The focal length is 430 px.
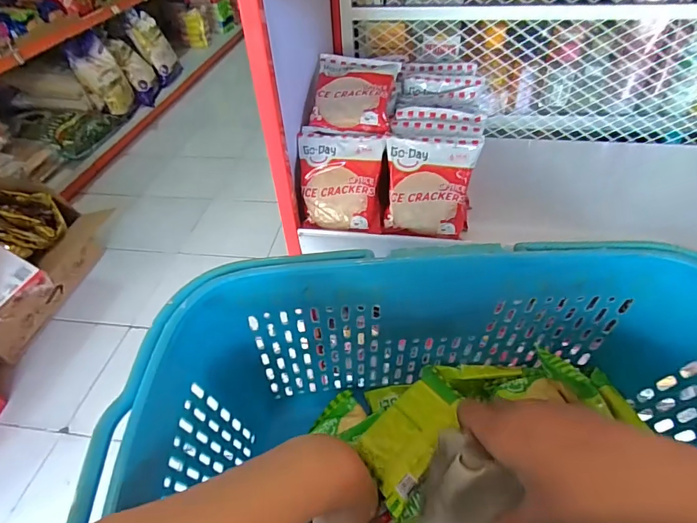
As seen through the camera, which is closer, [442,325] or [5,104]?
[442,325]

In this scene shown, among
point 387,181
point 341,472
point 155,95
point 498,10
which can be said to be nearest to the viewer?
point 341,472

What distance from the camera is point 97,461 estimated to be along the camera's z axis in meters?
0.22

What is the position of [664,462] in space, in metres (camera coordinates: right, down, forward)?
(0.143, 0.091, 0.195)

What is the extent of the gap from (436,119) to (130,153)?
6.037 feet

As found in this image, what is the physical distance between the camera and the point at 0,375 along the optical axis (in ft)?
3.50

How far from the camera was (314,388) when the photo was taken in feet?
1.36

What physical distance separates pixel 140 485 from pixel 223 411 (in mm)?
106

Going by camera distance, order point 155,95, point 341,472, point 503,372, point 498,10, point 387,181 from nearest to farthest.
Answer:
point 341,472, point 503,372, point 387,181, point 498,10, point 155,95

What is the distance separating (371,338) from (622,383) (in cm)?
21.6

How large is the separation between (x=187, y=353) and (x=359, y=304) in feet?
0.40

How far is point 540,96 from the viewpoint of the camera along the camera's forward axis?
0.60 meters

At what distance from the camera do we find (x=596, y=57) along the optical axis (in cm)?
55.5

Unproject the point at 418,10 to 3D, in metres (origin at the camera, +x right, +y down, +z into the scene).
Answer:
(0.090, -0.324, 0.558)

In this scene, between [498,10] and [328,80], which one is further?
[498,10]

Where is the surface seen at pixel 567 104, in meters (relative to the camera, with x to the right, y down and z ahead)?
(0.302, -0.217, 0.596)

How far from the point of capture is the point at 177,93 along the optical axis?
7.211 ft

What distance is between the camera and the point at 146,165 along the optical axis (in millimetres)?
1888

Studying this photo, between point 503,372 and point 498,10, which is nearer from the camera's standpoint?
point 503,372

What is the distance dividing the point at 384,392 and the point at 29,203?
51.89 inches

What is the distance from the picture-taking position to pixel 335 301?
0.32m

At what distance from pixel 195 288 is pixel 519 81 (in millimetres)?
525

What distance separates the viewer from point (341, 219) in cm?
45.9
